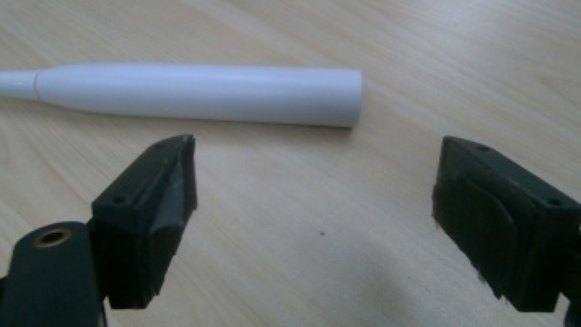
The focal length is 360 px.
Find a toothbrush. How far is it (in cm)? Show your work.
Position in the image: (227, 93)
Edges: (149, 115), (150, 63)
Span in the image = √((150 − 149)² + (115 − 63)²) = 52 px
Real span ≈ 2.4 cm
Distance from the camera = focal length × real span ÷ span in the image = 360 × 2.4 ÷ 52 = 16.6 cm
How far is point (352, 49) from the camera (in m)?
0.186
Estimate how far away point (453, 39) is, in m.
0.184
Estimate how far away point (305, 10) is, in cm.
20.4
